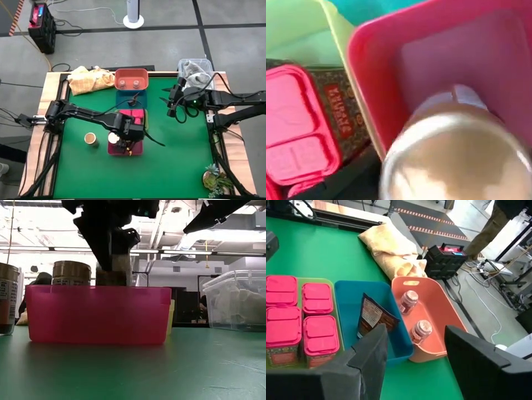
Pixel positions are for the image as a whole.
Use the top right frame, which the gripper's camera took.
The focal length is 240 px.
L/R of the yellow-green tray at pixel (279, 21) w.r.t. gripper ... Left.
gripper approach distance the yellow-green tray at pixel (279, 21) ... 7.2 cm.
